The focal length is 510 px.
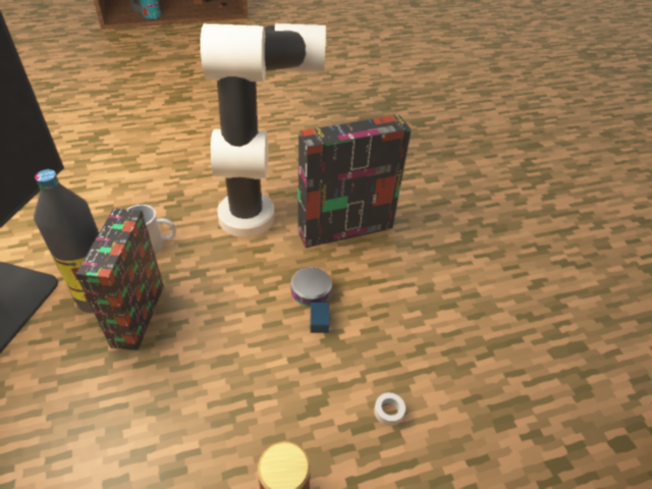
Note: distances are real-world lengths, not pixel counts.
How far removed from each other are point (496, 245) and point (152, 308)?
30.59 inches

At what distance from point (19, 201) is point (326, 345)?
669 mm

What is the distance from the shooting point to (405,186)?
4.366 ft

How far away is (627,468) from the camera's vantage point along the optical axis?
0.843 metres

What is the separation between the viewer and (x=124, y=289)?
87.1 centimetres

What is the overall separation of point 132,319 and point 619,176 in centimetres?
129.2

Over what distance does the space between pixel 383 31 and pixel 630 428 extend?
1.631 metres

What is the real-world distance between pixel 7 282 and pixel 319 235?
0.653m

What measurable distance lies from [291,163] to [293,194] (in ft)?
0.418

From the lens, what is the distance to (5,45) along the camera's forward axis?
89.6cm

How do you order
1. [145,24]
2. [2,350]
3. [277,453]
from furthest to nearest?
[145,24], [2,350], [277,453]

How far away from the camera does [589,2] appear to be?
2304 mm

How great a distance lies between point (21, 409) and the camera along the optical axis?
0.870 m

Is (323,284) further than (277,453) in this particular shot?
Yes

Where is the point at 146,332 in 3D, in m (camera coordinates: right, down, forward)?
(-0.348, 0.171, 0.987)

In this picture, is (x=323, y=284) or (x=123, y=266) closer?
(x=123, y=266)

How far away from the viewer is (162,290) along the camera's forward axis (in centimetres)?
105.9

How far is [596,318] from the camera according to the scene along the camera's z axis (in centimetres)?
105.7

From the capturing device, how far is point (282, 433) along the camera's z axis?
859 millimetres

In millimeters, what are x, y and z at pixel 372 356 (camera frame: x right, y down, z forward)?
(88, 213, 971)

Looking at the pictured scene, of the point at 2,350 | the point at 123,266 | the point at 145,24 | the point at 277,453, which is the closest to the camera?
the point at 277,453

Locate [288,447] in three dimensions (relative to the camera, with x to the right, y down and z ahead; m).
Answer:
(-0.053, 0.292, 0.733)
